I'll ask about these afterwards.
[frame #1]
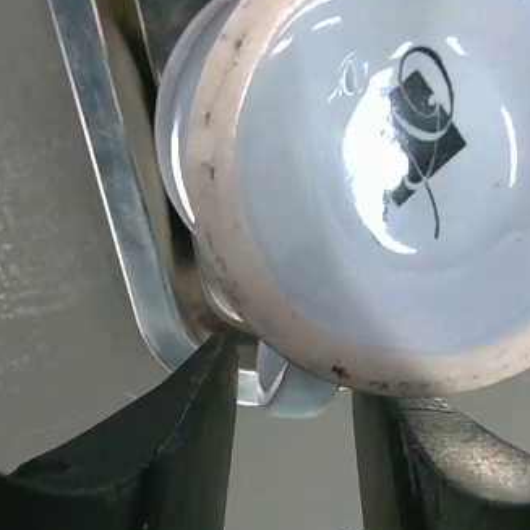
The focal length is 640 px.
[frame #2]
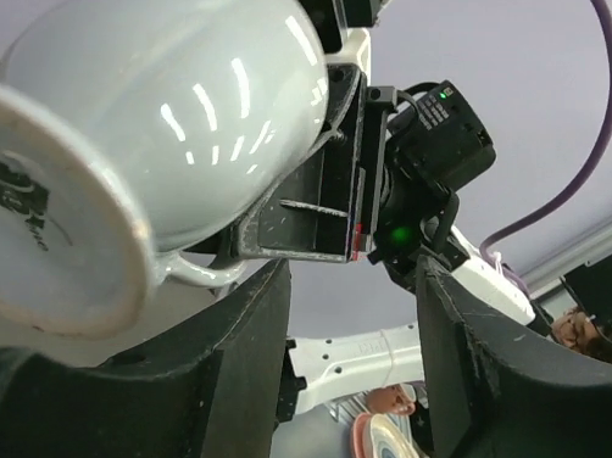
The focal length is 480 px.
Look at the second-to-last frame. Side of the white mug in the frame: right.
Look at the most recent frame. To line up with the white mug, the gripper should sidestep left.
